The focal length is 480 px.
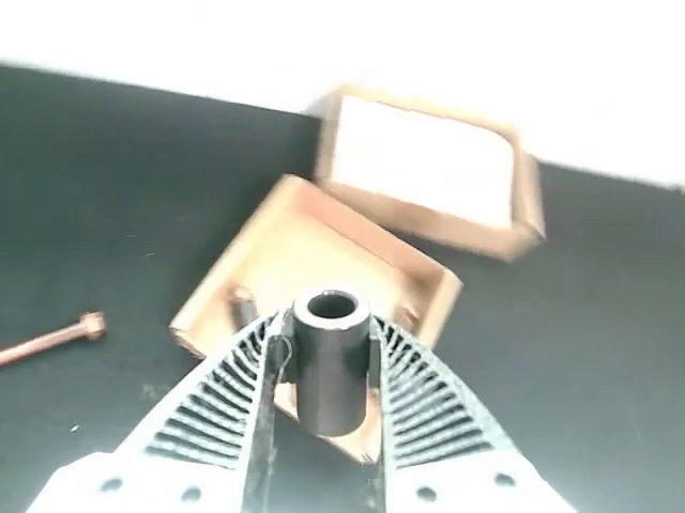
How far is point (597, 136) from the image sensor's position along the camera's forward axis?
18.74 inches

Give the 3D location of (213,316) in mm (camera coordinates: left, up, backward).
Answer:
(94, -51, -367)

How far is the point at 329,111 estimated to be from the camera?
466 mm

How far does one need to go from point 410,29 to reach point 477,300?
23.3 centimetres

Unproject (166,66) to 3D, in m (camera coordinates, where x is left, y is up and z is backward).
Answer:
(0.150, 0.160, -0.427)

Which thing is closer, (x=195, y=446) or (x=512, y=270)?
(x=195, y=446)

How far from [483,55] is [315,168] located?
0.173 metres

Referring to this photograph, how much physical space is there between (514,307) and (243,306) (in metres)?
0.239

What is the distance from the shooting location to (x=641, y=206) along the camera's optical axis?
1.711 feet

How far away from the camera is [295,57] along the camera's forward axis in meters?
0.409

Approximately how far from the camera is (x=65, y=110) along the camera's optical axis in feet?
1.408

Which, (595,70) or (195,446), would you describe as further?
(595,70)

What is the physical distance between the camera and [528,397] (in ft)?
1.312

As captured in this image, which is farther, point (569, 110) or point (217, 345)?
point (569, 110)

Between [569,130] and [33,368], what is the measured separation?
0.497 metres

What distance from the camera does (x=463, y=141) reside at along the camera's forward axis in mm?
451

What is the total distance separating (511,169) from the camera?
445 mm
